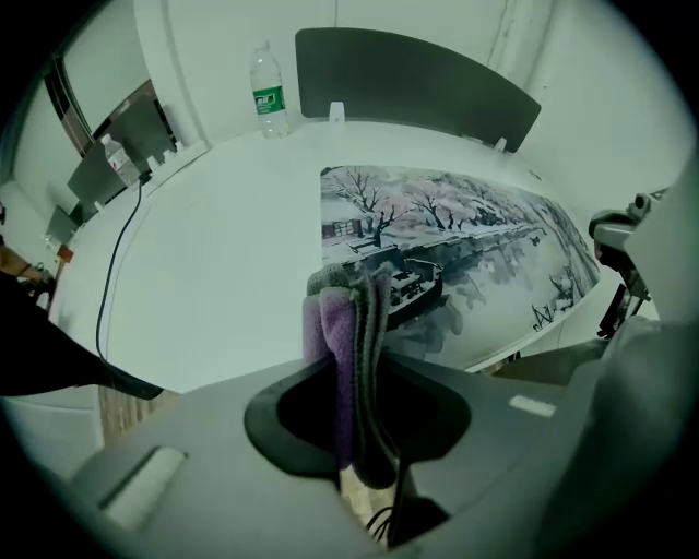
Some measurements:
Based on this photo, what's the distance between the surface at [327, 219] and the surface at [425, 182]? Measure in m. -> around 0.177 metres
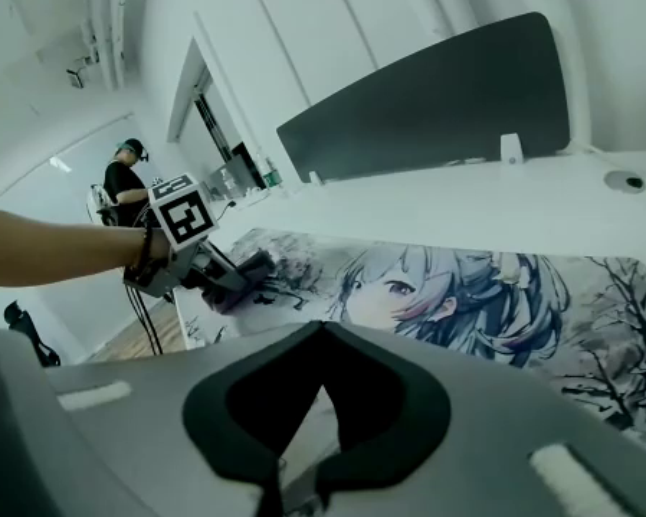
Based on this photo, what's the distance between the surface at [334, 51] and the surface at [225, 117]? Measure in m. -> around 1.299 metres
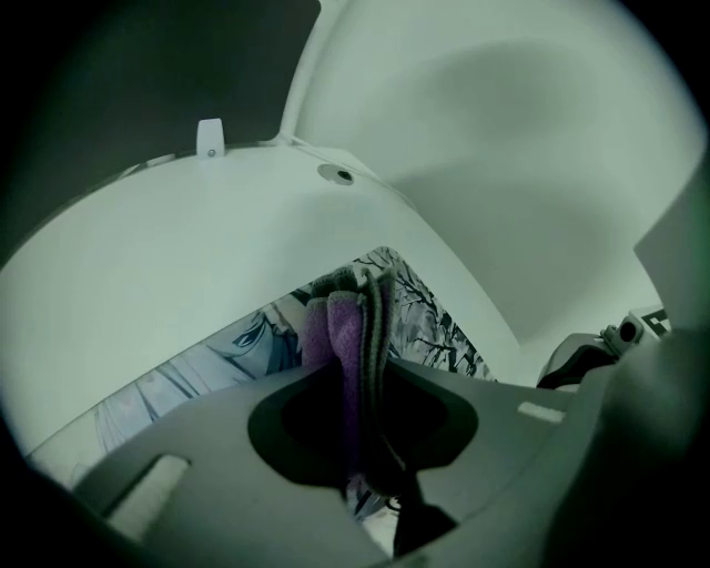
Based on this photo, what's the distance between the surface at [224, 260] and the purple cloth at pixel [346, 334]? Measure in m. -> around 0.119 metres
